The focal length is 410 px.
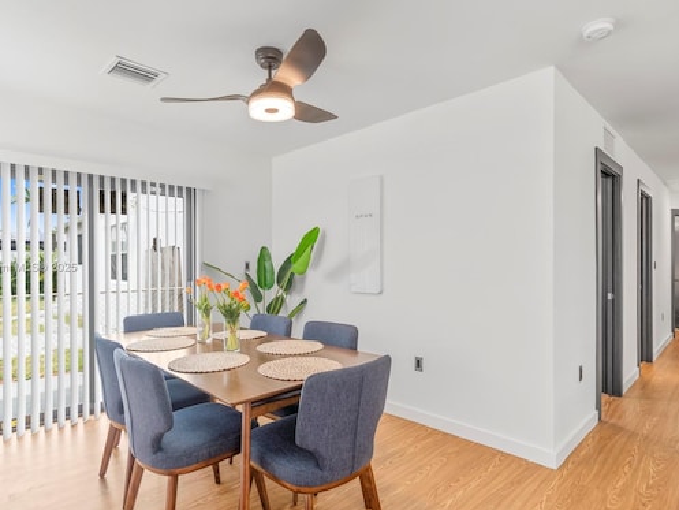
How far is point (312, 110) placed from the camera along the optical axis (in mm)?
2396

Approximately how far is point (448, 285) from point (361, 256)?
91 centimetres

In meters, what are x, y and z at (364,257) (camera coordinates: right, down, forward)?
(0.22, 0.03, 3.65)

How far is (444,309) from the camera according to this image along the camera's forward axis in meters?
3.07

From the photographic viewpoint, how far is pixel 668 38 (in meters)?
2.19

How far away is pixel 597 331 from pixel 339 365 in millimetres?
2324

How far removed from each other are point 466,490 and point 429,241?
5.60ft

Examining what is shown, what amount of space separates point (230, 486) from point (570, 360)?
2336mm

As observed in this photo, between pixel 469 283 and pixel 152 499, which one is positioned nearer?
pixel 152 499

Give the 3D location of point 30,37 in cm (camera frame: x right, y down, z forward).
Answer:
(-166, -116, 222)

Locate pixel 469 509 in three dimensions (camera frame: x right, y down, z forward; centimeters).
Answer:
(68, 133, 207)

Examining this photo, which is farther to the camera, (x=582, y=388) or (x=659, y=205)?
(x=659, y=205)

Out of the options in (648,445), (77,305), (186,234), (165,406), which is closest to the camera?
(165,406)

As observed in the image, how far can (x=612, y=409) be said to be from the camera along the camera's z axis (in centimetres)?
343

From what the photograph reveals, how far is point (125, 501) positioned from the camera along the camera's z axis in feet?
6.74

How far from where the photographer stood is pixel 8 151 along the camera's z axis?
2.89m

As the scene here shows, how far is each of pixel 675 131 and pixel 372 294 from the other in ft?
10.1

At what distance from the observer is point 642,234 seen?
4.78 metres

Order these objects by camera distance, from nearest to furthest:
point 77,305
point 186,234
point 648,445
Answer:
point 648,445 < point 77,305 < point 186,234

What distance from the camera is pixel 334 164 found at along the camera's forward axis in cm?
401

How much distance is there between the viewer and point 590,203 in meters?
3.07

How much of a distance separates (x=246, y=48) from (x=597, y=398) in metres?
3.55
